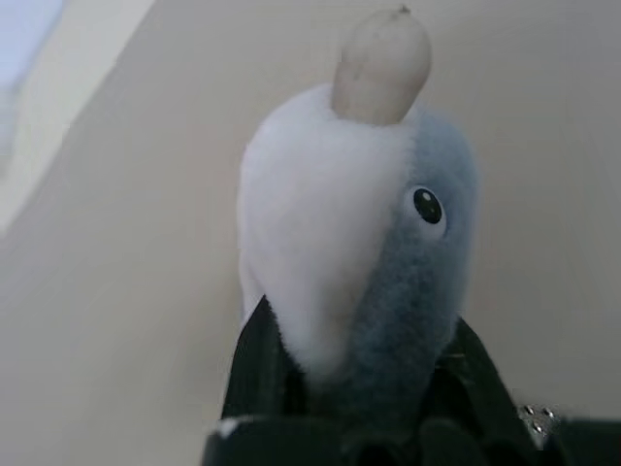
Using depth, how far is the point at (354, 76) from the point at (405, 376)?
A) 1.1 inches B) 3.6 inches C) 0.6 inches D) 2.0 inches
D
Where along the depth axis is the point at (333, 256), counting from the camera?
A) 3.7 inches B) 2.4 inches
B
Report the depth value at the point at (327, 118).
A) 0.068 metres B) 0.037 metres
A
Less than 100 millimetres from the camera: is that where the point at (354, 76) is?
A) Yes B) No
A
